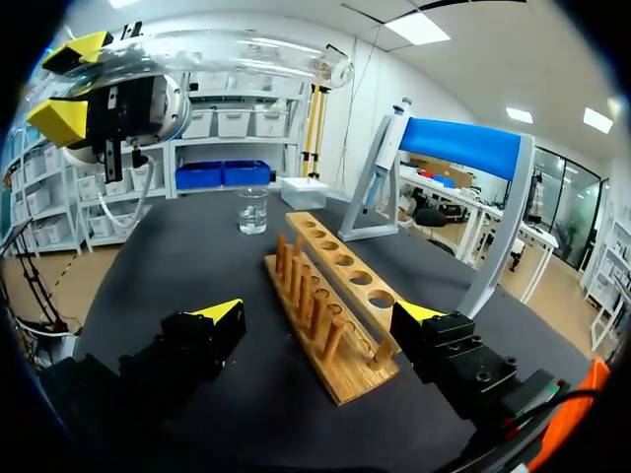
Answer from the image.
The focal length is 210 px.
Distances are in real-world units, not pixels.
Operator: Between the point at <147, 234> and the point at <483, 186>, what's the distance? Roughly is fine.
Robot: The Euclidean distance from the point at <147, 234> to the point at <483, 186> measures 21 ft.
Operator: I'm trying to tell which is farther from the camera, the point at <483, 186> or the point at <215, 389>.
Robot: From the camera's viewpoint, the farther of the point at <483, 186> and the point at <215, 389> is the point at <483, 186>.
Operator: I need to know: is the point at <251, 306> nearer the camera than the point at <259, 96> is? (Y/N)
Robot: Y
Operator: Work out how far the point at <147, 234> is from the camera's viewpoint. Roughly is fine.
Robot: In this image, the depth of the point at <147, 234> is roughly 1 ft.
